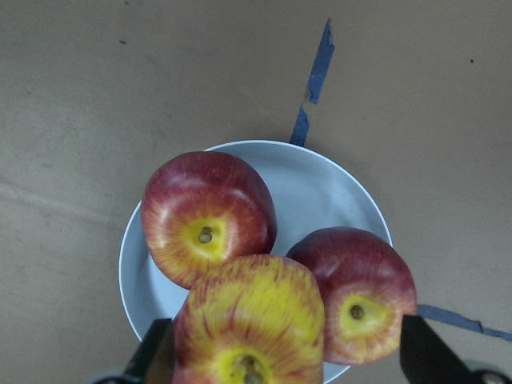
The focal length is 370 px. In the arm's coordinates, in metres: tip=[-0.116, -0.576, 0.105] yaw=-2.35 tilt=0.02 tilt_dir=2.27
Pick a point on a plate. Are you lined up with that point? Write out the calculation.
Plate: pixel (315, 194)
Where the gripper would land: (285, 328)
Error right in the image: about 0.027 m
Error up in the image: about 0.047 m
Image right, in the arm's axes = (cos(yaw), sin(yaw)) = (cos(-2.35), sin(-2.35)) = (-0.703, -0.711)
Image up, in the arm's axes = (-sin(yaw), cos(yaw)) = (0.711, -0.703)
Move = error right * image right + error up * image up = 0.027 * (-0.703, -0.711) + 0.047 * (0.711, -0.703) = (0.014, -0.052) m
New position = tip + move = (-0.116, -0.576) + (0.014, -0.052) = (-0.102, -0.628) m
Length of the move = sqrt(0.014^2 + (-0.052)^2) = 0.054 m
Lined up (within 0.02 m)? 0.054 >= 0.02, so no
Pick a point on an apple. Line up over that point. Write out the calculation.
Apple: pixel (209, 212)
Where the gripper would land: (285, 328)
Error right in the image: about -0.036 m
Error up in the image: about 0.046 m
Image right, in the arm's axes = (cos(yaw), sin(yaw)) = (cos(-2.35), sin(-2.35)) = (-0.703, -0.711)
Image up, in the arm's axes = (-sin(yaw), cos(yaw)) = (0.711, -0.703)
Move = error right * image right + error up * image up = -0.036 * (-0.703, -0.711) + 0.046 * (0.711, -0.703) = (0.058, -0.007) m
New position = tip + move = (-0.116, -0.576) + (0.058, -0.007) = (-0.058, -0.583) m
Length of the move = sqrt(0.058^2 + (-0.007)^2) = 0.058 m
Lined up to begin with (within 0.02 m)? 0.058 >= 0.02, so no
